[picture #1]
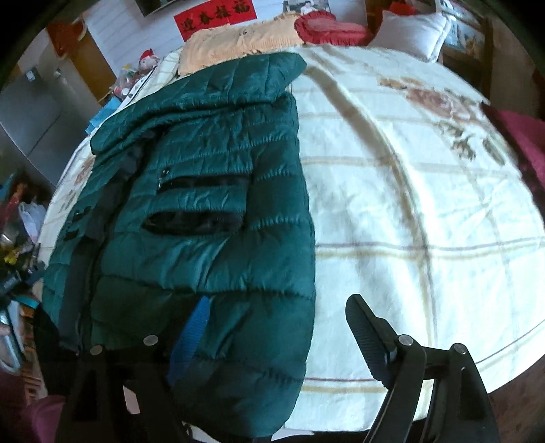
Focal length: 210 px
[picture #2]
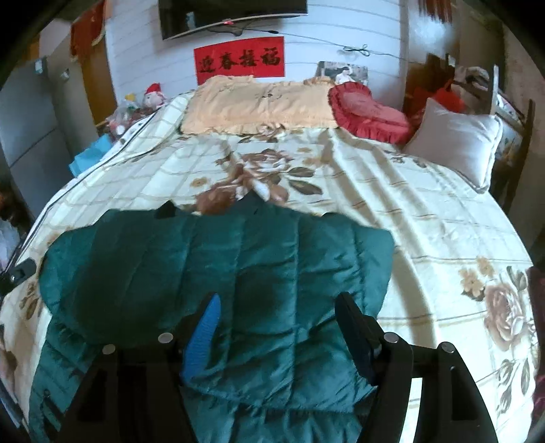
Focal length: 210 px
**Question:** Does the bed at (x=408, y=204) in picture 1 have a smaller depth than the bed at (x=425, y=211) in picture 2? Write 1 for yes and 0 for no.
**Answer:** 1

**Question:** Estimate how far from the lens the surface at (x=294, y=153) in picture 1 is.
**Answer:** 169 millimeters

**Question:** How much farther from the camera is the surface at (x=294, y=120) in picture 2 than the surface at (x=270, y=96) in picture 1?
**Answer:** 475 millimeters

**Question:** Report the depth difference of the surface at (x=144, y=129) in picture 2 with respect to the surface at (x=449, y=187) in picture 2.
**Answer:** 349 millimeters

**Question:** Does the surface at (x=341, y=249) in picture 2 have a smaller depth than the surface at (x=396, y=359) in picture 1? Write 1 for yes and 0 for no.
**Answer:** 0

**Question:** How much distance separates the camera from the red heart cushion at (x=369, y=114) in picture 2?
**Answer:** 633 millimeters

